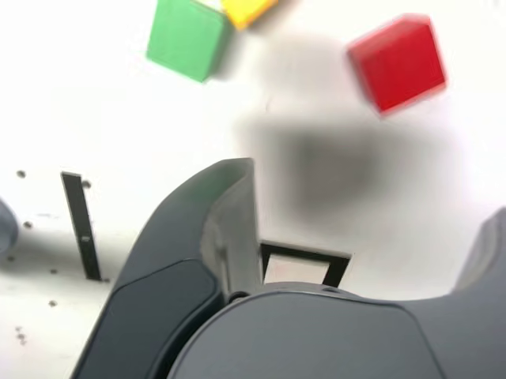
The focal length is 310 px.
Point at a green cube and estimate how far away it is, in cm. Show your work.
Location: (187, 38)
Edges: (154, 22), (223, 53)
Apparent size = sqrt((223 - 154)^2 + (53 - 22)^2) = 76 px
True size: about 4.4 cm
Depth = focal length * true size / apparent size = 310 * 4.4 / 76 = 17.9 cm
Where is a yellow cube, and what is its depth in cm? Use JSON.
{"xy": [247, 12], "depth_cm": 16.8}
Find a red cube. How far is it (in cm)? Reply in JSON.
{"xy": [398, 64], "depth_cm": 17.5}
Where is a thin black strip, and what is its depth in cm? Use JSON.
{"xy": [81, 227], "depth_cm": 32.2}
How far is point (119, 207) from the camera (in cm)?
30.2
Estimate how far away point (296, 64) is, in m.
0.217
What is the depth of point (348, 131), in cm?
24.0
